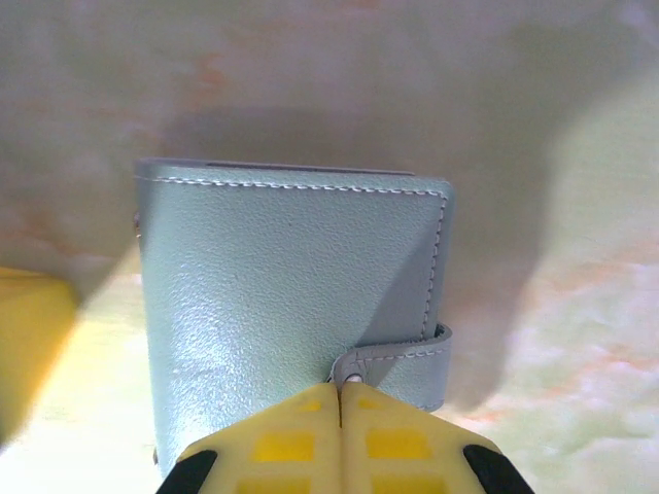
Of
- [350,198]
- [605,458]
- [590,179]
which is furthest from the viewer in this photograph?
[605,458]

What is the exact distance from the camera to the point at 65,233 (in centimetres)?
11.3

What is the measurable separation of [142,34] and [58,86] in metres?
0.027

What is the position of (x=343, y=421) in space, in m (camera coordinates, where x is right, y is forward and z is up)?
(0.002, 0.073, -0.032)

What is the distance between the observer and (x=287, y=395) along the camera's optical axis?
0.103 meters

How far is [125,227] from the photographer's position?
0.113 meters

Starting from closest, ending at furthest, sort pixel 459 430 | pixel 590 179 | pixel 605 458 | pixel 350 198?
pixel 459 430, pixel 350 198, pixel 590 179, pixel 605 458

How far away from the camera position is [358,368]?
0.318 feet

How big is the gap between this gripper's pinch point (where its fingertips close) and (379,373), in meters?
0.013

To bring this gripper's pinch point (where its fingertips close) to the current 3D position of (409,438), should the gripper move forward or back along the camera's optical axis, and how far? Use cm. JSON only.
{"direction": "back", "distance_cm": 2.4}

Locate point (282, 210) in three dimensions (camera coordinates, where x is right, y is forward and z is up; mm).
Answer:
(-11, 89, 8)

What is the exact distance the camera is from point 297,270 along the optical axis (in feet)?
0.305

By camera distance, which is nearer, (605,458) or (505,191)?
(505,191)

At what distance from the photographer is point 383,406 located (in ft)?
0.256

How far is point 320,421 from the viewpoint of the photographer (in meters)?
0.072

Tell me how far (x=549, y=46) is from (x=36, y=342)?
14.8 centimetres

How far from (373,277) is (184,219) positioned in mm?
45

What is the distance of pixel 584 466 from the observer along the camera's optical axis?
0.134 metres

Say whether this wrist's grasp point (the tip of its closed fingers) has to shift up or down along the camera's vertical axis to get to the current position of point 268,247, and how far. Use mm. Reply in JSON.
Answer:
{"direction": "up", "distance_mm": 36}

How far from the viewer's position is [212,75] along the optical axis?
102mm

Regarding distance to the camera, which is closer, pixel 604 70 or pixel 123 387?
pixel 604 70

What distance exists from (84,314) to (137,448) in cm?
5.0

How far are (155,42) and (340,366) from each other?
93mm

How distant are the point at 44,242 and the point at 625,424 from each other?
189 millimetres

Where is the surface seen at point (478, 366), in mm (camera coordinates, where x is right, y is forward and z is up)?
(45, 124, -37)

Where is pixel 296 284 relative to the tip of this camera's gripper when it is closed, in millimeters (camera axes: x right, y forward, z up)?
(-10, 1, 28)
